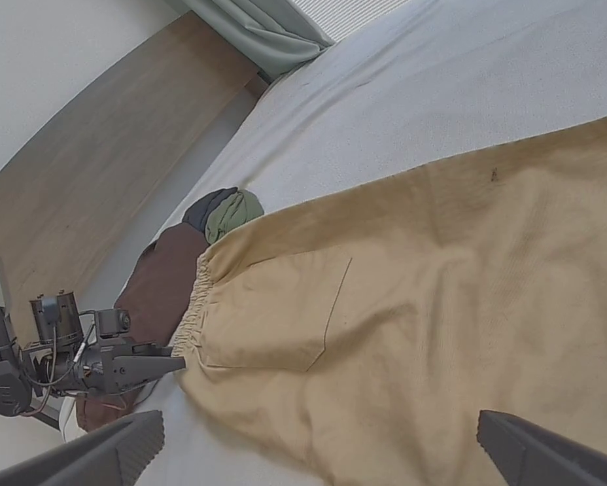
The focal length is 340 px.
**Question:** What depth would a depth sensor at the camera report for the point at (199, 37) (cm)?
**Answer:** 120.0

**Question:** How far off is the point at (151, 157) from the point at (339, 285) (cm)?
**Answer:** 97.7

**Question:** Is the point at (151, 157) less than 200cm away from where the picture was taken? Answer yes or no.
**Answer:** yes

